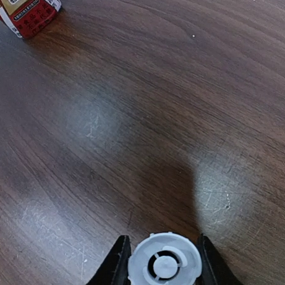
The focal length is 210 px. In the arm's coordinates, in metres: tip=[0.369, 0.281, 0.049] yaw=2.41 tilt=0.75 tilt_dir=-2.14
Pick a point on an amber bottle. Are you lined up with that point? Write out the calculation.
Amber bottle: pixel (20, 10)
Going straight down, the gripper lands at: (162, 247)
Error right in the image ≈ -0.146 m
Error up in the image ≈ 0.202 m
Image right, in the arm's axes = (cos(yaw), sin(yaw)) = (cos(2.41), sin(2.41)) = (-0.744, 0.668)
Image up, in the arm's axes = (-sin(yaw), cos(yaw)) = (-0.668, -0.744)
Move = error right × image right + error up × image up = -0.146 × (-0.744, 0.668) + 0.202 × (-0.668, -0.744) = (-0.026, -0.248) m
Target = tip + move = (0.369, 0.281) + (-0.026, -0.248) = (0.343, 0.033) m
Length of the move = √((-0.026)² + (-0.248)²) = 0.249 m
Lined up (within 0.02 m)? 0.249 ≥ 0.02, so no
